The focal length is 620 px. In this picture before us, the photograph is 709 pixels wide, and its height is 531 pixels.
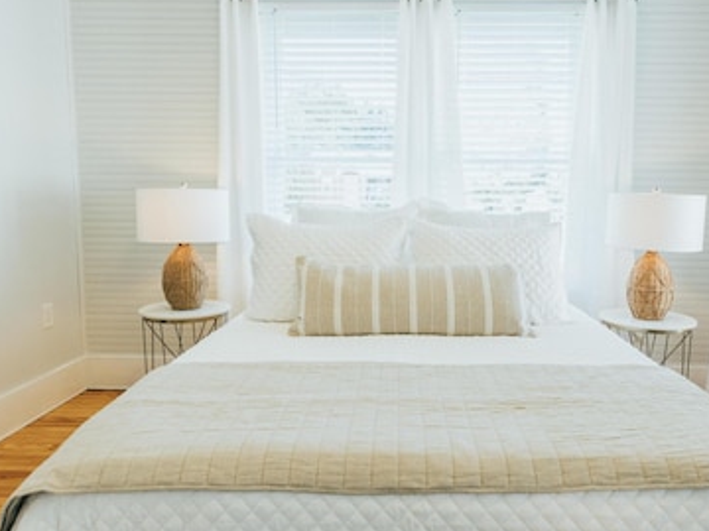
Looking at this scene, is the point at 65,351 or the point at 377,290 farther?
the point at 65,351

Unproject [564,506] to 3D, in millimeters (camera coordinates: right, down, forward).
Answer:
(406, 464, 1190)

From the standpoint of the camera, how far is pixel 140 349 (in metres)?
3.70

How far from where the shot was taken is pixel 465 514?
1.20 m

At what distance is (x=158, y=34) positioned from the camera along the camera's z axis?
3.43 m

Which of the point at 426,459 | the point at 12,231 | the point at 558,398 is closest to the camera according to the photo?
the point at 426,459

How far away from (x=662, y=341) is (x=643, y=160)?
0.99 meters

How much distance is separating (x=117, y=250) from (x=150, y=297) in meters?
0.32

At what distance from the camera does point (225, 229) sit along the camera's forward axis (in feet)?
10.3

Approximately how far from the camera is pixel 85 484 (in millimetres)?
1261

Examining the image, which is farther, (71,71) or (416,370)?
(71,71)

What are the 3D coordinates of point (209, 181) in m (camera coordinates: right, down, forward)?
(-0.79, -0.47, 3.52)

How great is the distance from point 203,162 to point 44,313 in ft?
3.72

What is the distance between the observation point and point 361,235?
8.59 ft

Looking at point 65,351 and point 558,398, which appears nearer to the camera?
point 558,398

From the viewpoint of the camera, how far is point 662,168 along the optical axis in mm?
3252

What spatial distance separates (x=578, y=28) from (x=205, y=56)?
199cm

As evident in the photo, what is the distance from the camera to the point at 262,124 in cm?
339

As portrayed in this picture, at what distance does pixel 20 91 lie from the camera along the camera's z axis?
3142 millimetres

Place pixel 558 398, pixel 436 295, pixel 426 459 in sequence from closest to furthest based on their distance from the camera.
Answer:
pixel 426 459, pixel 558 398, pixel 436 295

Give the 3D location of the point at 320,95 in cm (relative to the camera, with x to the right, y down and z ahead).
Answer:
(-18, -92, 338)

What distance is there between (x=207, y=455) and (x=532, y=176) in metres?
2.54

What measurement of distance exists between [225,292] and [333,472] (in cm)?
231
